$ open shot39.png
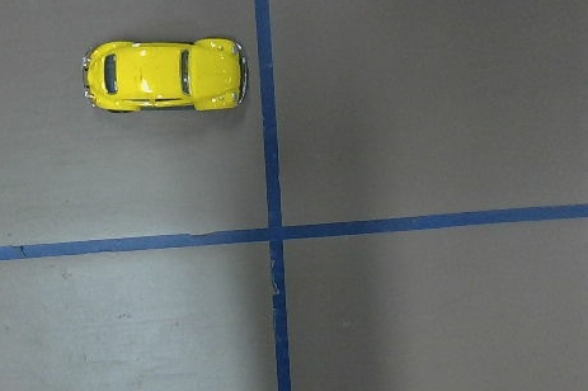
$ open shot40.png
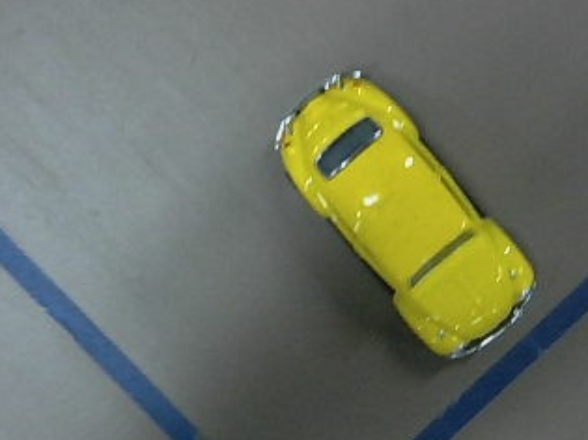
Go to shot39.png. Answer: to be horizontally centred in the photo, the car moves right.
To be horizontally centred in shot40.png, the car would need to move left.
